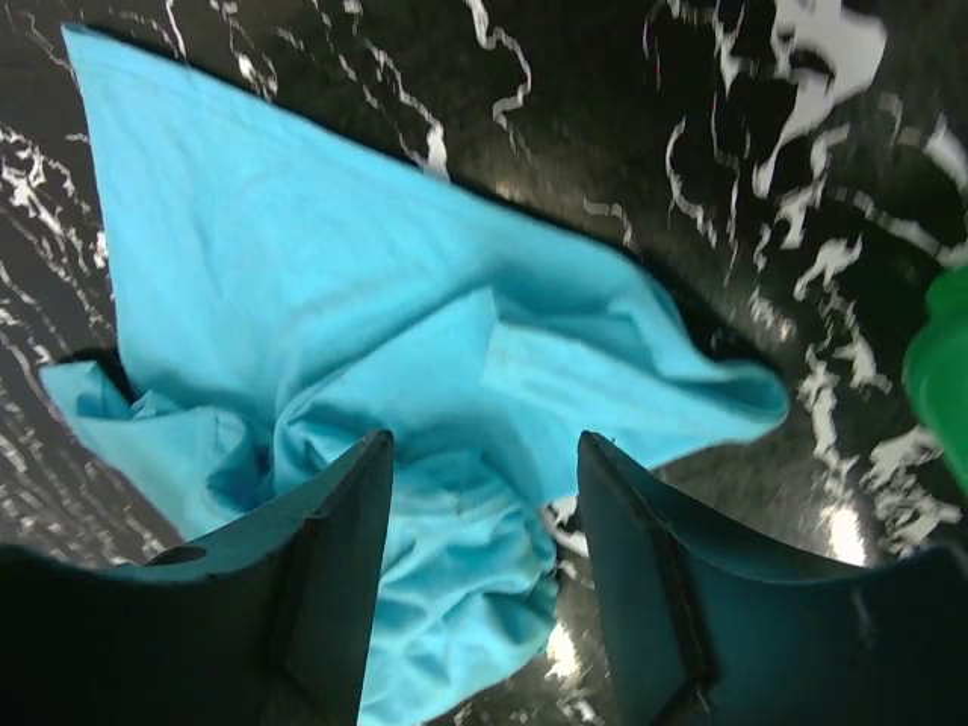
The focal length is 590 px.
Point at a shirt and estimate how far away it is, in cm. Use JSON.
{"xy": [378, 348], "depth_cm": 25.5}
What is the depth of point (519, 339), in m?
0.21
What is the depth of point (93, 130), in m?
0.26
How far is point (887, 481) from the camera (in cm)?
21.8
